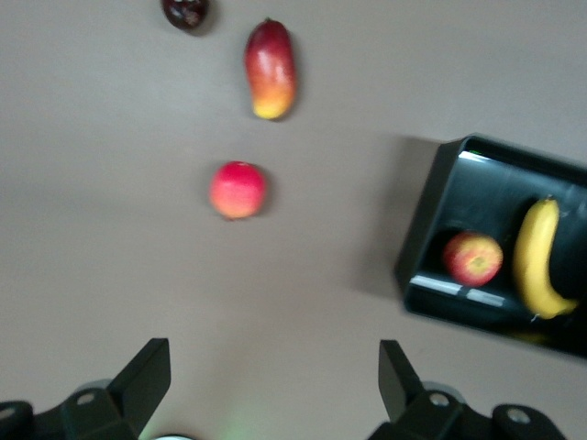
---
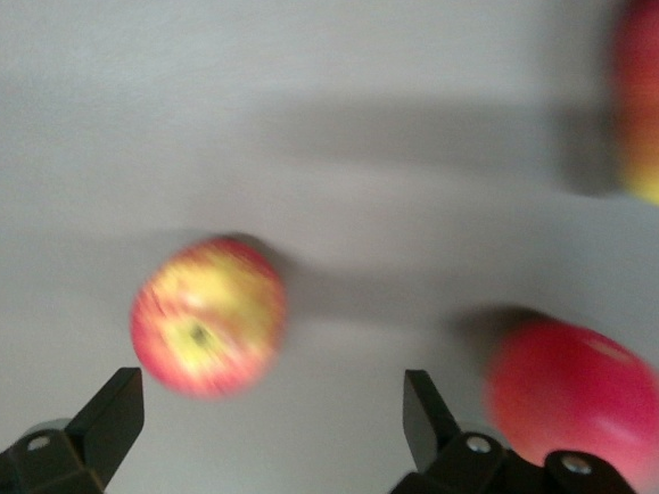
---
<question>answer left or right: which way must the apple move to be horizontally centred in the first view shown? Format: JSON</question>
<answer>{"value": "left"}</answer>
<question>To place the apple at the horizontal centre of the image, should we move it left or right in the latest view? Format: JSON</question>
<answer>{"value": "right"}</answer>
